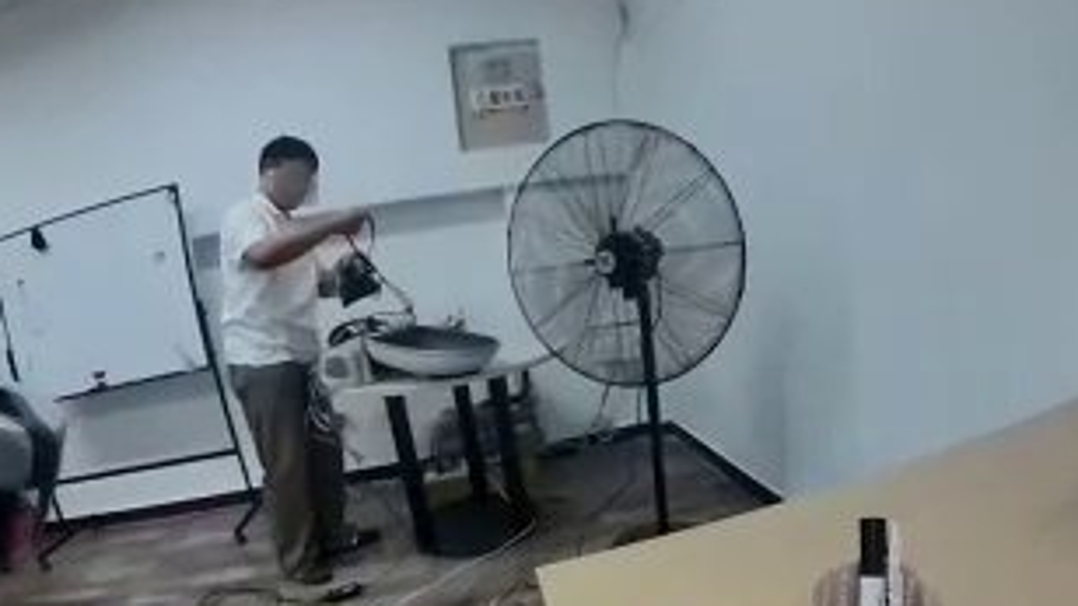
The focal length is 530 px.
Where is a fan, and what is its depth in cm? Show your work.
Location: (628, 250)
Edge pixels: (566, 364), (744, 253)
Size in pixels = sqrt((744 - 566)^2 + (364 - 253)^2) = 210 px
Physical size ≈ 63.1 cm
Depth = focal length * physical size / size in pixels = 530 * 63.1 / 210 = 159.3 cm
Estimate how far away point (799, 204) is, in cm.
155.5
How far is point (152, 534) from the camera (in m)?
2.297
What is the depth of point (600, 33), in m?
2.589
